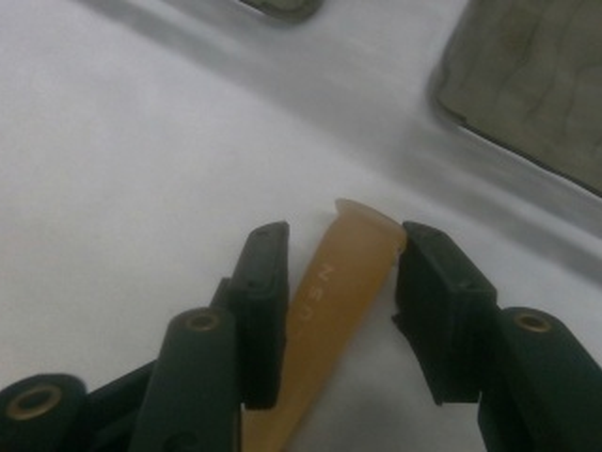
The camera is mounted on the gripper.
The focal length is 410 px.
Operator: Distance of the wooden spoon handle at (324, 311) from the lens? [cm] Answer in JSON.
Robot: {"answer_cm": 8.8}
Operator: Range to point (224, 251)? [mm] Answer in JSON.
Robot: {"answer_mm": 114}
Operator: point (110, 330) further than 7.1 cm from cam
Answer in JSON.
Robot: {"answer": true}
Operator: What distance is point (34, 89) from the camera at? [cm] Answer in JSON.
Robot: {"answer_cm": 12.3}
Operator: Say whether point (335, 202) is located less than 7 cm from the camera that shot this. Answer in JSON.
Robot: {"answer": false}
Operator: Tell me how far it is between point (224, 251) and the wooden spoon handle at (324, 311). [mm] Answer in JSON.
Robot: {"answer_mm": 38}
